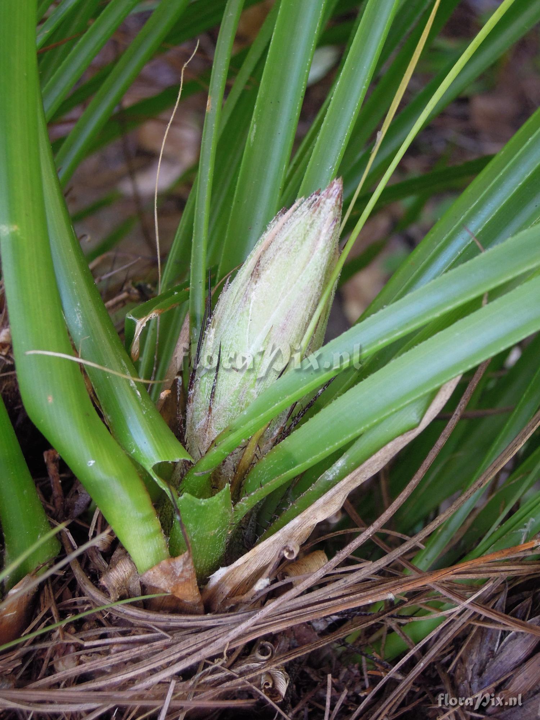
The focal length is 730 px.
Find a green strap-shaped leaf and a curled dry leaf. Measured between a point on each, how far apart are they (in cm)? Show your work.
Green strap-shaped leaf: pixel (103, 338), depth: about 22.7 cm
Curled dry leaf: pixel (306, 522), depth: about 23.2 cm
Difference across the image: about 8.6 cm
Depth difference = 23.2 - 22.7 = 0.5 cm
Total distance = sqrt(difference across the image^2 + depth difference^2) = sqrt(8.6^2 + 0.5^2) = 8.6 cm
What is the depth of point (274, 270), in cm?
22.8
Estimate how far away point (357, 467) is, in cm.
22.7
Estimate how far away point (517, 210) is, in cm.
23.7
